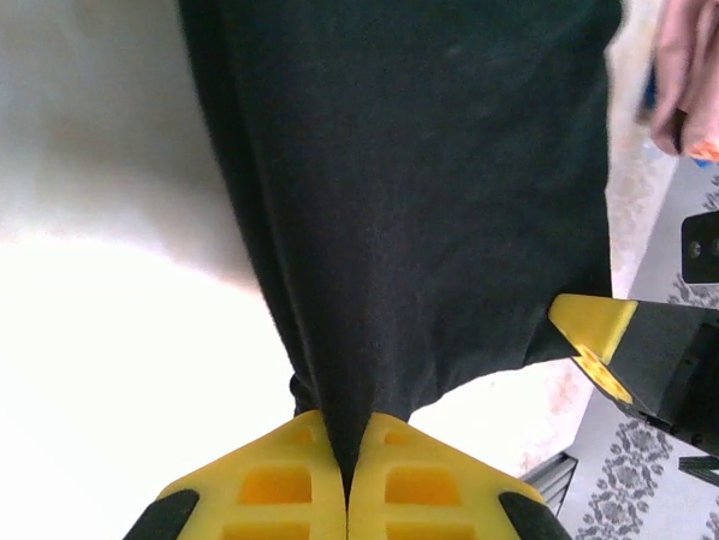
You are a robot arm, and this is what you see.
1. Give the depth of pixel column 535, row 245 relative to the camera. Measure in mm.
273 millimeters
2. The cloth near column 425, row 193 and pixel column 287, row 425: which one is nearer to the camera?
Pixel column 287, row 425
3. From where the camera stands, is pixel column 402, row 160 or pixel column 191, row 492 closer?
Pixel column 191, row 492
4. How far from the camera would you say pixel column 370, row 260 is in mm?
189 millimeters
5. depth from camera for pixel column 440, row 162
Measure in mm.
214 millimeters
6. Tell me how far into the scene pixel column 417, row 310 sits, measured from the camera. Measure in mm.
226 millimeters
